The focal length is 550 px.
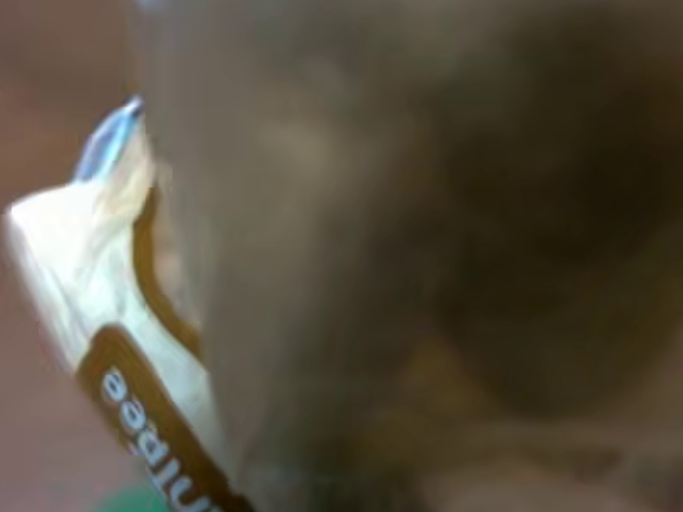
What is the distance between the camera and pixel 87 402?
395 millimetres

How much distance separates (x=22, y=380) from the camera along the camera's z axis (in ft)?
1.296

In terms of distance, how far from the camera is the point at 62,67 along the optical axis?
1.689 ft

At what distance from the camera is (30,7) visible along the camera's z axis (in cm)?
47.8

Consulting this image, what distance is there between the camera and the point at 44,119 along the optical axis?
0.503 meters

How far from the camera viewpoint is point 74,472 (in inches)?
14.68

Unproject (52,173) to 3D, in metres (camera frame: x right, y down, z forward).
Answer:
(-0.252, -0.073, 0.478)

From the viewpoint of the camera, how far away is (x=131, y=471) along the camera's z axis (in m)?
0.381

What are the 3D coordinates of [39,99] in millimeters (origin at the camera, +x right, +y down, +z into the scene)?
(-284, -147, 512)

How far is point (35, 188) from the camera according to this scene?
18.43 inches

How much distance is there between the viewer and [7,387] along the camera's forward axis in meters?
0.392

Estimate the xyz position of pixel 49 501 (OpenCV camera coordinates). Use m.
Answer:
(-0.193, 0.162, 0.363)
